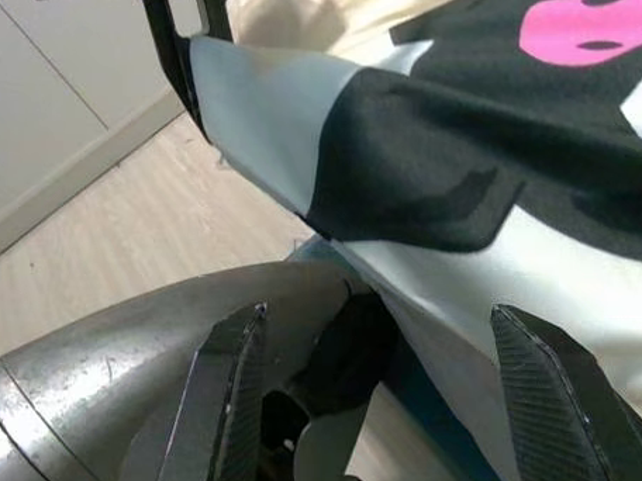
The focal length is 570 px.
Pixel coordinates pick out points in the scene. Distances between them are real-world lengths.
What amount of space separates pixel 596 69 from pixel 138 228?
43.16 inches

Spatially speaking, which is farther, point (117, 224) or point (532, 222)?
point (117, 224)

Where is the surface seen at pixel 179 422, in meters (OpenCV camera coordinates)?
(-0.019, 0.024, 0.077)

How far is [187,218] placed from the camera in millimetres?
1104

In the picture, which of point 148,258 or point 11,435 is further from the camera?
point 148,258

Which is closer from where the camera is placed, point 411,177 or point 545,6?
point 411,177

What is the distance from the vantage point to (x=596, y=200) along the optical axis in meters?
0.14

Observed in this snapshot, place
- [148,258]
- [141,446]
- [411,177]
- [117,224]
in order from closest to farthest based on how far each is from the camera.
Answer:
[141,446] → [411,177] → [148,258] → [117,224]

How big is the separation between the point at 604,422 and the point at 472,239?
0.09 metres

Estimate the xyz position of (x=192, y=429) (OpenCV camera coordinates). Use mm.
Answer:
(-17, 25, 75)

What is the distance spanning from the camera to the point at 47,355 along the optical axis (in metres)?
0.24

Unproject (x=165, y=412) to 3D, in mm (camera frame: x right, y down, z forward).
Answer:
(-21, 23, 78)

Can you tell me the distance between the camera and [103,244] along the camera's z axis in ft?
3.93

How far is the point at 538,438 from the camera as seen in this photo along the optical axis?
8.7 cm

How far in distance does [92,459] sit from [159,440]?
0.16 metres

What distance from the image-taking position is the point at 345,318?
371mm

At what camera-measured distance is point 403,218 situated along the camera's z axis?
172mm

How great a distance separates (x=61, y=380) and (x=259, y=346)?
159 millimetres

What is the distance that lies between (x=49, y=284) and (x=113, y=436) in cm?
109.0

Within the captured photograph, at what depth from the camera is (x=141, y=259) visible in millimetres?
1091

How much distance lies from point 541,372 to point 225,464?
0.05 metres

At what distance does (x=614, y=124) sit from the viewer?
0.485 ft

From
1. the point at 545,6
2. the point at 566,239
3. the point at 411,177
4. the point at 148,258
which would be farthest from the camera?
the point at 148,258
